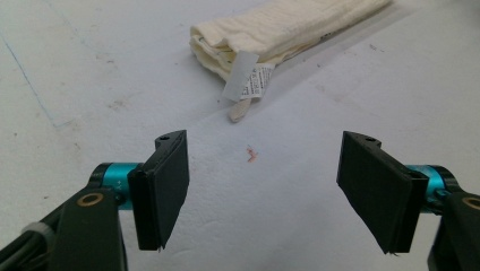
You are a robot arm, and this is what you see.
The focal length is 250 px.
Input: If you measured the small white tag at pixel (246, 59) with a tape, what would you get along its longest side?
(1) 2.9 centimetres
(2) 0.6 centimetres
(3) 1.7 centimetres
(4) 1.0 centimetres
Output: (1)
Input: Tell me how far into the scene the small white tag at pixel (246, 59) sits, measured from the camera.
(1) 7.5 centimetres
(2) 4.0 centimetres
(3) 2.1 centimetres
(4) 14.1 centimetres
Output: (4)
